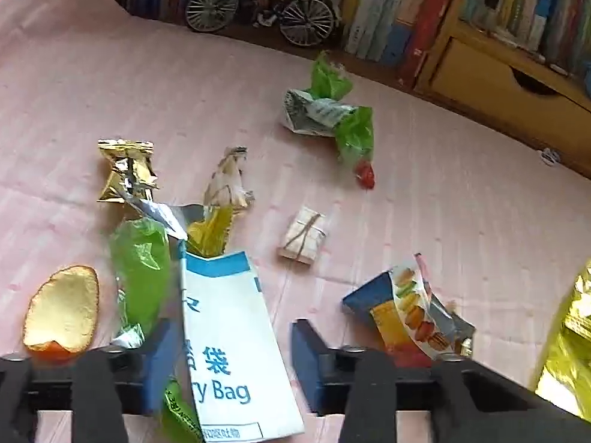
> Where would you grab the green plastic wrapper near (140, 262), its right or left side, to pull it in toward the middle of the image?
A. left B. right
B
> If the image were flipped left-to-right, on which side of the green plastic wrapper near (140, 262) would the small paper-wrapped packet near (303, 237) be, left or right?
A. right B. left
B
> Does moving the model bicycle a short way to the right in the image take it farther from the gold foil wrapper near (124, 171)?
A. yes B. no
A
> When a scanner sweeps this picture from top to bottom, does it reach the model bicycle earlier than the small paper-wrapped packet near (303, 237)?
A. no B. yes
B
> Under the rule 'ignore the gold foil wrapper near (124, 171) unless it is the nearer of it and the model bicycle to the lens', is the gold foil wrapper near (124, 171) ignored?
A. yes B. no
B
> When passing the gold foil wrapper near (124, 171) over to the model bicycle, does the object travel leftward in the photo?
A. no B. yes
A
